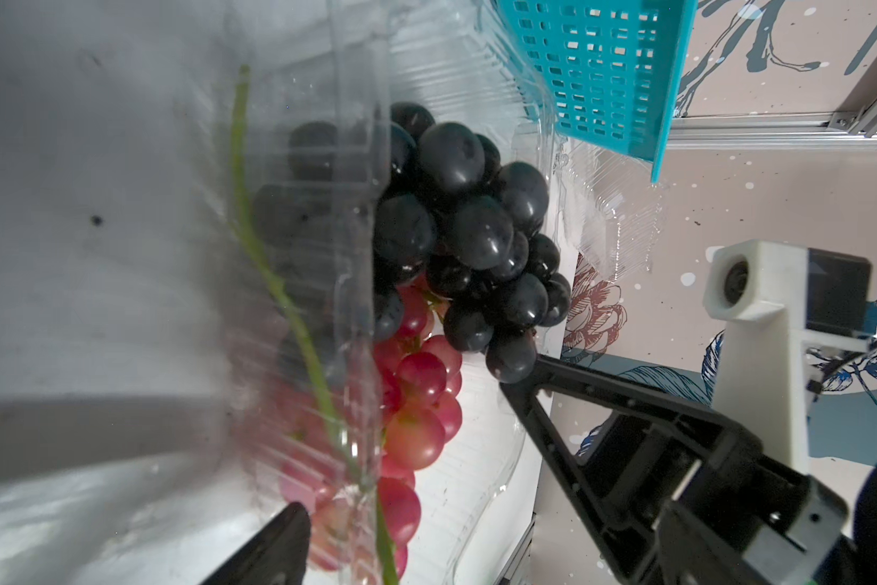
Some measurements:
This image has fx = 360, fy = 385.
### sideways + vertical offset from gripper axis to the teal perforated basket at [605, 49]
The gripper should go 0.069 m right and 0.120 m up.

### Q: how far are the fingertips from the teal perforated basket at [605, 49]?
0.224 m, roughly.

